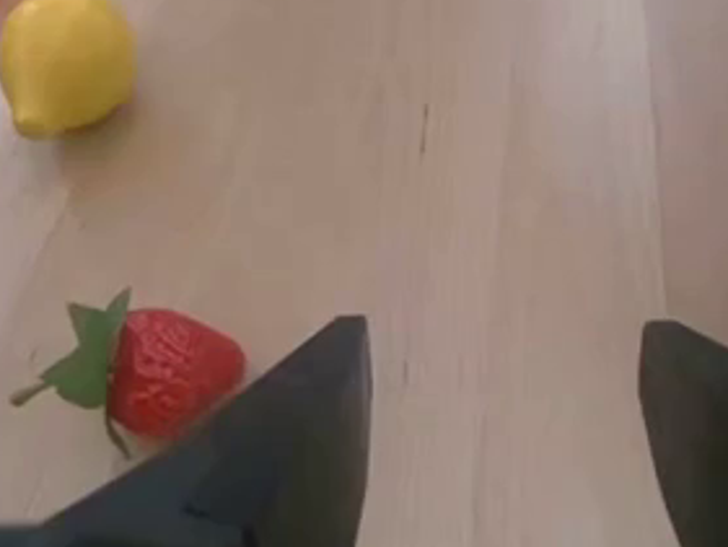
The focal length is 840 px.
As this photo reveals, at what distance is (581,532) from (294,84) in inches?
7.13

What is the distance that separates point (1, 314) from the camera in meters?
0.256

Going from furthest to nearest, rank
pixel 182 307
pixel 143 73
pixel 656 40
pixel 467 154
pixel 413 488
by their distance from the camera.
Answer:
1. pixel 143 73
2. pixel 656 40
3. pixel 467 154
4. pixel 182 307
5. pixel 413 488

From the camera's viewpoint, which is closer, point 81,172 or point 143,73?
point 81,172

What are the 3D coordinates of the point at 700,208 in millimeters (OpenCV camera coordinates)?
(101, -19, 247)

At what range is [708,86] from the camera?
27.5 centimetres

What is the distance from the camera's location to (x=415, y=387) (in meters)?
0.224

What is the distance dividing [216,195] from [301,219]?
0.031 m

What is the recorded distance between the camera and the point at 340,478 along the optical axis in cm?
9.3

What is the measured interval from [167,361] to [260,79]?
131mm

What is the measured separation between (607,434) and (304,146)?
0.445 ft

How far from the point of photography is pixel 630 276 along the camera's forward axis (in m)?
0.236

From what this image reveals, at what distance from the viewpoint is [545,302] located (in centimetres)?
23.5

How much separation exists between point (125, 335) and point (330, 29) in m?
0.154

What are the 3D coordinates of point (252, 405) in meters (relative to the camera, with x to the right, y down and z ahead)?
(-0.010, 0.012, 0.079)

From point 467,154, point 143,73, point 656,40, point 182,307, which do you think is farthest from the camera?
point 143,73

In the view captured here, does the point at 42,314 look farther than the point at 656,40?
No

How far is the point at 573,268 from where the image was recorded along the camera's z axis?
0.240 metres

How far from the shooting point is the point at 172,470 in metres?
0.067

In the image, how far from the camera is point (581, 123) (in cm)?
27.2

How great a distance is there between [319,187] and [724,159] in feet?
0.419

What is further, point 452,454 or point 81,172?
point 81,172

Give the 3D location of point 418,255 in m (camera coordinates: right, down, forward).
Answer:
(0.016, -0.006, 0.250)
